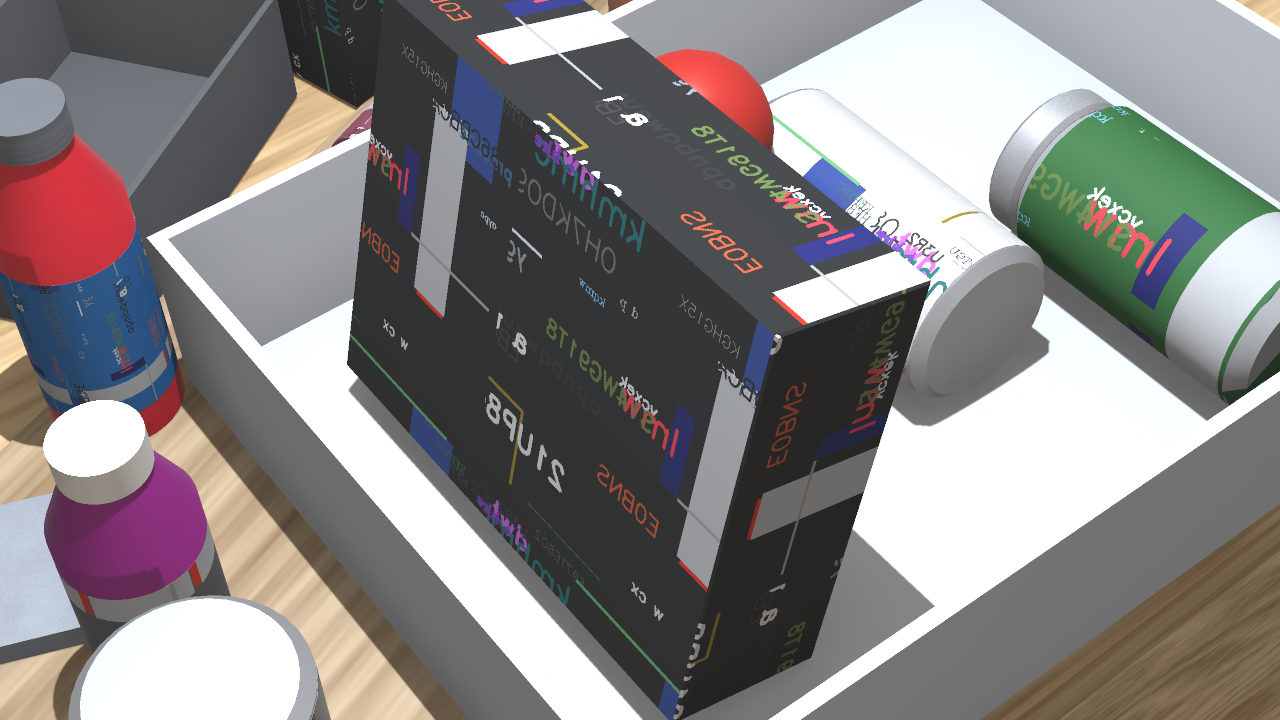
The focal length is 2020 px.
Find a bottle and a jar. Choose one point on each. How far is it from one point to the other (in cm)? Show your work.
Bottle: at (123, 521), depth: about 60.4 cm
Jar: at (1148, 236), depth: about 72.5 cm
Gap in the image plane: about 35.0 cm
Depth gap = 72.5 - 60.4 = 12.1 cm
Distance = sqrt(gap in the image plane^2 + depth gap^2) = sqrt(35.0^2 + 12.1^2) = 37.0 cm
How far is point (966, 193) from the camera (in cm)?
82.8
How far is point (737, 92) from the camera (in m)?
0.721
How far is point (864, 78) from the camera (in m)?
0.881
